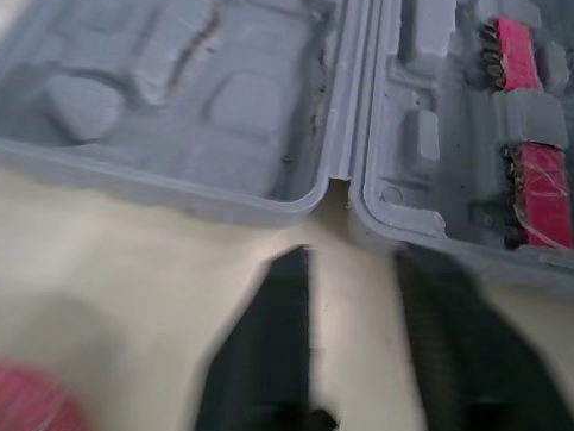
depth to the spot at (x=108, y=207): 16.2 centimetres
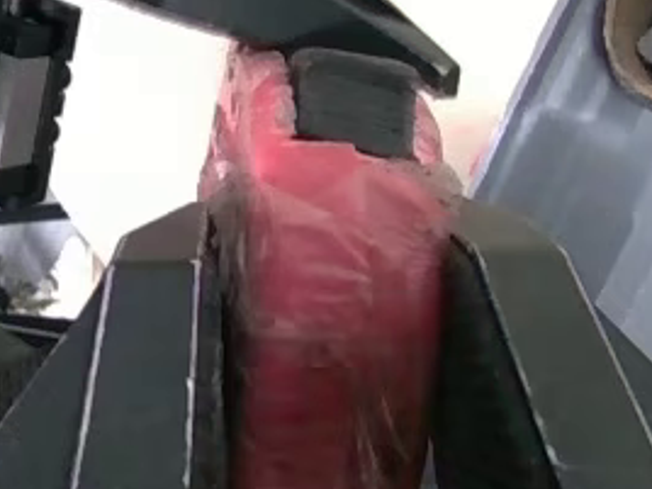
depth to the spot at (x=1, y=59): 14.4 centimetres
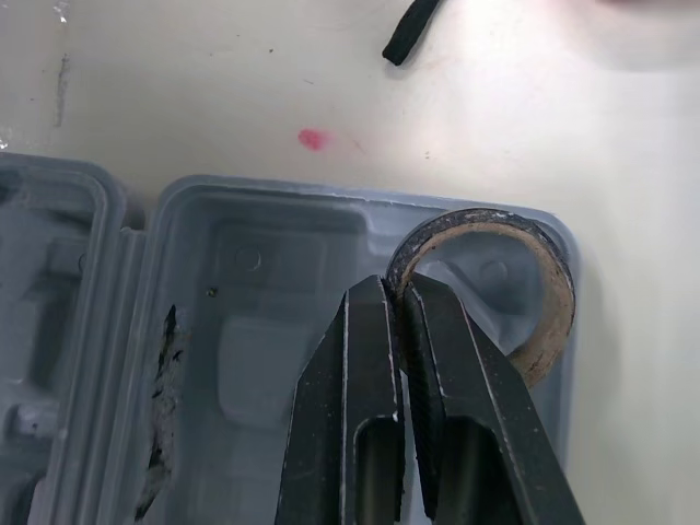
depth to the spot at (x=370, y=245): 13.0 centimetres
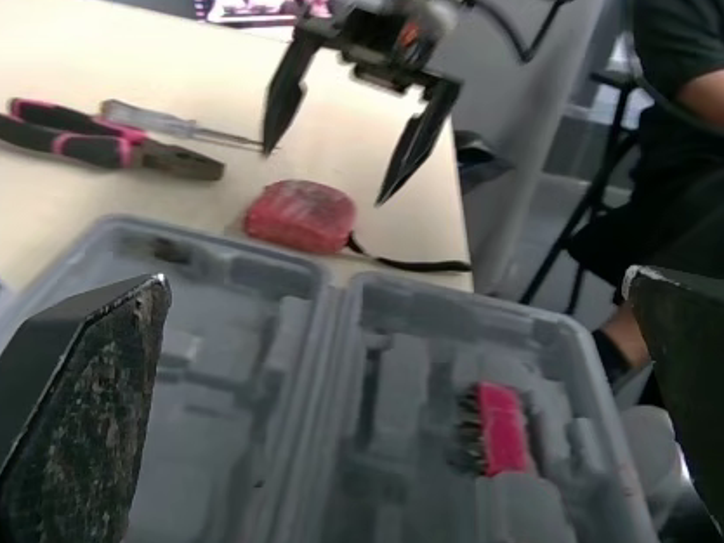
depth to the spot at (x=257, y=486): 21.7 centimetres
